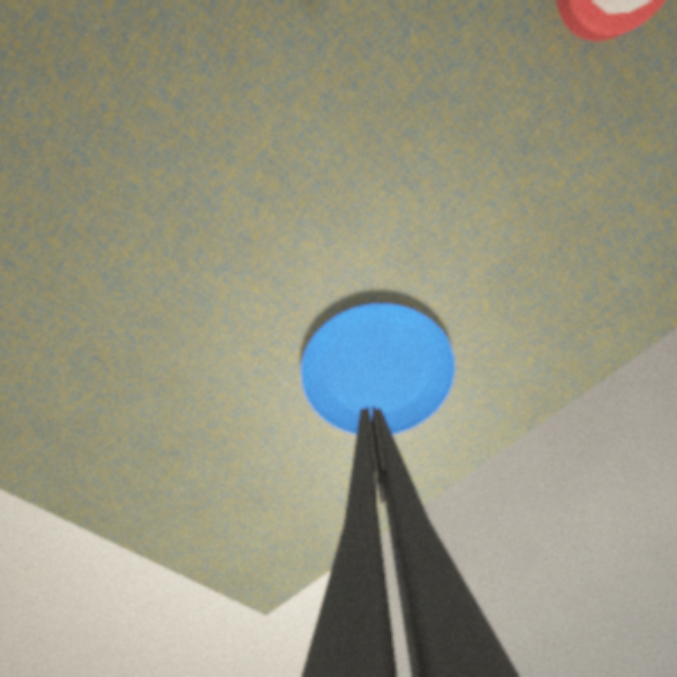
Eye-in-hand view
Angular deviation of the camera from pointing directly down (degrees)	26
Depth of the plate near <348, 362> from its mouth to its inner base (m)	0.013
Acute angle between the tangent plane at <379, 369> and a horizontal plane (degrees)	0
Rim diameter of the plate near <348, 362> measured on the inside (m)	0.178
